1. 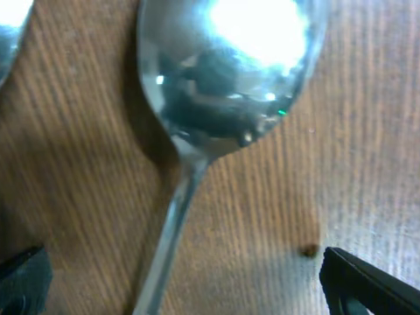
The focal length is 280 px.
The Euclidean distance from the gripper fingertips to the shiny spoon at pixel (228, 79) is 2.4 in.
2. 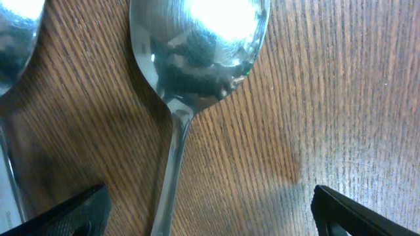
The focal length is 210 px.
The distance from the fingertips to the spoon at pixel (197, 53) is 2.4 in.
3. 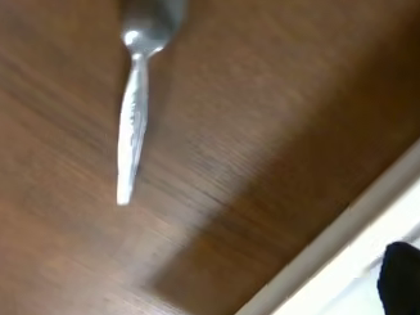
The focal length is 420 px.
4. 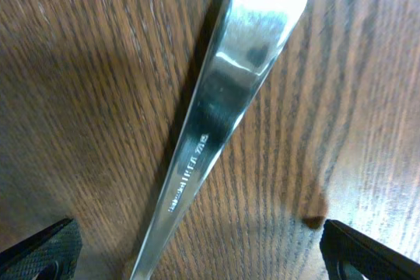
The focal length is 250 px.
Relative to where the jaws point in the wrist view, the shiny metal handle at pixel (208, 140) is 1.5 in up.
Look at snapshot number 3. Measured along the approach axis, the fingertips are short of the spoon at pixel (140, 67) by 4.9 in.
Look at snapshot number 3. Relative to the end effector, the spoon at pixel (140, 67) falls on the left.
